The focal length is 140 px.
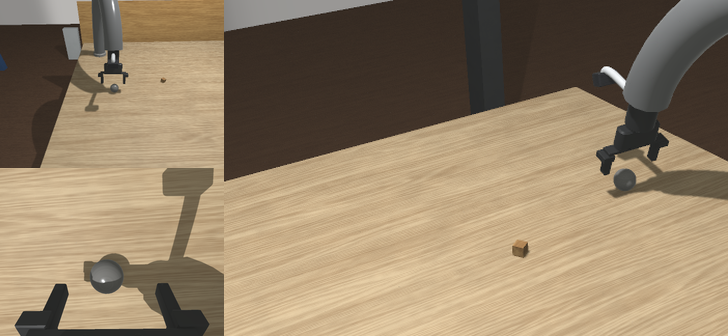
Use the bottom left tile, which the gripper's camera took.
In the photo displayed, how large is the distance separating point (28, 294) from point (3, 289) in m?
0.03

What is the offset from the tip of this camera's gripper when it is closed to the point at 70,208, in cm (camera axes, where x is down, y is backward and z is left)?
(-8.6, -2.5, 4.9)

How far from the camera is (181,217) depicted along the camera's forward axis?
0.17 meters

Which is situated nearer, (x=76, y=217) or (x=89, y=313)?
(x=76, y=217)

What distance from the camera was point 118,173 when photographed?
0.502 ft

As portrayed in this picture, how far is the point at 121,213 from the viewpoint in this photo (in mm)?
164

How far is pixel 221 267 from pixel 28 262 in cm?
25.2

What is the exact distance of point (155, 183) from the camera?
0.512ft

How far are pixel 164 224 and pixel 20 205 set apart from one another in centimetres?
17.1

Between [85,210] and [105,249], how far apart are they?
53 mm

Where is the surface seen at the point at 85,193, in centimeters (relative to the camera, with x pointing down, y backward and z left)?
(-6.6, -15.8, 3.1)

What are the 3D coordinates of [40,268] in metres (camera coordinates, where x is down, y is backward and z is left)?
(0.022, -0.182, 0.094)

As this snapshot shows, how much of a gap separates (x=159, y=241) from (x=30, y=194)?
0.528ft

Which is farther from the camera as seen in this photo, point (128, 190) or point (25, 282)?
point (25, 282)

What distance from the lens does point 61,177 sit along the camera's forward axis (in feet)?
0.51

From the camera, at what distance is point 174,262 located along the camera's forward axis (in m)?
0.18

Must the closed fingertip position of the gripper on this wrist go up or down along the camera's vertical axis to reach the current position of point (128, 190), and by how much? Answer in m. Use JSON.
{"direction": "up", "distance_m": 0.106}

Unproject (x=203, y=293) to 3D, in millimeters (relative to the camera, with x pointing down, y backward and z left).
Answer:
(58, -194, -127)

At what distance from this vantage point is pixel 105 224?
0.17 meters

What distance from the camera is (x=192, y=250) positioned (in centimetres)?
17.7

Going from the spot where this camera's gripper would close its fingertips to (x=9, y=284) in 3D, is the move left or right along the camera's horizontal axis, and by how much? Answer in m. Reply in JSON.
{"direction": "left", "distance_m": 0.138}

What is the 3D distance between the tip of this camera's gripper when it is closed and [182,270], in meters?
0.10

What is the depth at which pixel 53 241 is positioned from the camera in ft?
0.57

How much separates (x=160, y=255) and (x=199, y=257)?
50 mm

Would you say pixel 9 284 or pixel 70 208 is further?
pixel 9 284
